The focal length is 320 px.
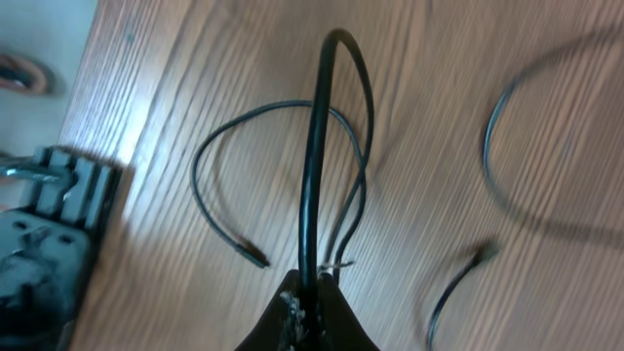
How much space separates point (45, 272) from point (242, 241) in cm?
15.6

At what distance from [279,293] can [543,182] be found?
11.59 inches

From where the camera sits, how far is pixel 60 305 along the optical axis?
252mm

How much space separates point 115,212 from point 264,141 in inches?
5.63

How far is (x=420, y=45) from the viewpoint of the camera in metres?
0.266

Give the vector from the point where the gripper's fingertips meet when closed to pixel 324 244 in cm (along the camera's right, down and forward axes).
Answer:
(1.0, 2.6, 18.3)

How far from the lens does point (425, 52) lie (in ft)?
0.876

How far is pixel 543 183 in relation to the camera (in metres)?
0.279

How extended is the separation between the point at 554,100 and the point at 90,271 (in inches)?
16.98

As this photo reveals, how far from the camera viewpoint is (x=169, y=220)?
0.274 m

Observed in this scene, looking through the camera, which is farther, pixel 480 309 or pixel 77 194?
pixel 480 309

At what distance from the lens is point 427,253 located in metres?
0.281

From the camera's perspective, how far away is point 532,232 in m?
0.282

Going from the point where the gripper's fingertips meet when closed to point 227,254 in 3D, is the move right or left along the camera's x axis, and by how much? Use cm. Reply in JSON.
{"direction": "left", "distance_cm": 7.4}

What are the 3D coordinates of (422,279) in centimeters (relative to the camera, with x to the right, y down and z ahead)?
(9.8, 9.3, 28.3)

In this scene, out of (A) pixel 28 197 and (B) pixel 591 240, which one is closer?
(A) pixel 28 197

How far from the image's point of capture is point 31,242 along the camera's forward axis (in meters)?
0.248

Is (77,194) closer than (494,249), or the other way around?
(77,194)

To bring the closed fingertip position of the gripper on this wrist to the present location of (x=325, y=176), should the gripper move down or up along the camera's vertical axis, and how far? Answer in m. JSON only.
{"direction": "up", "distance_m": 0.033}

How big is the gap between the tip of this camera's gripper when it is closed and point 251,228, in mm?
189

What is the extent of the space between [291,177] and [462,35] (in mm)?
189

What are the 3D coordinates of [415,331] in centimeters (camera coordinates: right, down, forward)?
(9.3, 14.2, 28.7)

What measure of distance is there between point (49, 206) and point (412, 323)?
0.321m

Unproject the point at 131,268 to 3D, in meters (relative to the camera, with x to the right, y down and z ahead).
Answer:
(-0.160, 0.081, 0.276)

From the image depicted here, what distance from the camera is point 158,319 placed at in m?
0.280
